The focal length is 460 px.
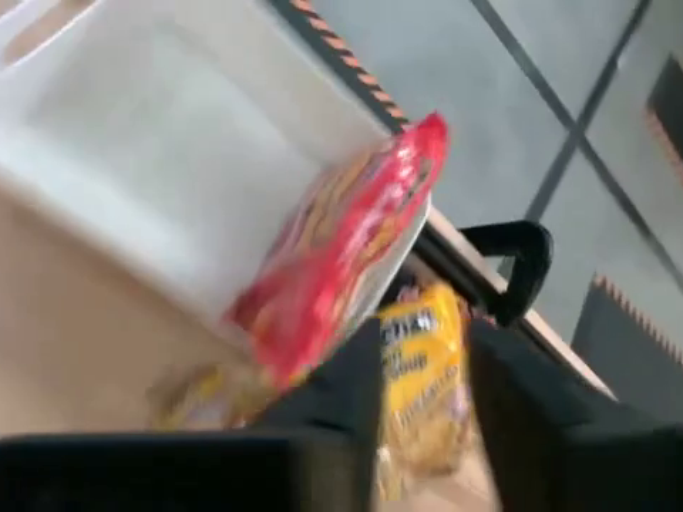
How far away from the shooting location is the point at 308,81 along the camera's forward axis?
25.9cm

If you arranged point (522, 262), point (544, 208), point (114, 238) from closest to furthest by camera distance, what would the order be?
point (114, 238) → point (522, 262) → point (544, 208)

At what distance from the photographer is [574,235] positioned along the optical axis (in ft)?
5.934

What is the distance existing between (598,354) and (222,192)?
1.983 m

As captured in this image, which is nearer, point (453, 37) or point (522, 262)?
point (522, 262)

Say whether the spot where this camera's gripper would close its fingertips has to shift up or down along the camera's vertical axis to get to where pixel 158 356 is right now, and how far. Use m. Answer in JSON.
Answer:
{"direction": "down", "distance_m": 0.039}

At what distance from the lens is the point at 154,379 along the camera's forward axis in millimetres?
277

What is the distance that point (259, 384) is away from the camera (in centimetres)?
30.4

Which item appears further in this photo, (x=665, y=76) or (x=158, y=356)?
(x=665, y=76)

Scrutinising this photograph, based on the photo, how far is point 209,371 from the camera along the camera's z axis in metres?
0.291

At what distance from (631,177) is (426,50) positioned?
1.247 metres

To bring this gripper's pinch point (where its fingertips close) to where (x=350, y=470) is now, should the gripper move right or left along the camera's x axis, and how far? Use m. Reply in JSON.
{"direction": "left", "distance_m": 0.021}

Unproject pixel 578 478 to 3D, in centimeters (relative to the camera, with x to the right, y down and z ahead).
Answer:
(2.9, 2.7, 5.4)

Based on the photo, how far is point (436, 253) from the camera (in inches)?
13.76

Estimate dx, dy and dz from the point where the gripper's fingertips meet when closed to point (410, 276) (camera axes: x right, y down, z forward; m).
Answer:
(0.030, -0.004, 0.233)

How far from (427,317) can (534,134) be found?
1.659m

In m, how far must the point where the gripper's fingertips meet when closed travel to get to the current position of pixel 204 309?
0.211

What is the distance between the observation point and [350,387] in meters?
0.070

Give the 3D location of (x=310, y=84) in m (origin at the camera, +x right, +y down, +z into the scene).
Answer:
(-0.016, -0.096, 0.260)

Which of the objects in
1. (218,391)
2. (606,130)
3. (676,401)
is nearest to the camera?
(218,391)

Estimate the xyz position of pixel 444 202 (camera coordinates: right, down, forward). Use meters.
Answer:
(0.340, -0.175, 1.487)

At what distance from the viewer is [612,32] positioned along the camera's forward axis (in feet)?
6.604

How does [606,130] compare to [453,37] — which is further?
[606,130]

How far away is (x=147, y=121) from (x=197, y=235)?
71mm

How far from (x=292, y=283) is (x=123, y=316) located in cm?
11.1

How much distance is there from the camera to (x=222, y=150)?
0.299 metres

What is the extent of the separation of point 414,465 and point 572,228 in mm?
1787
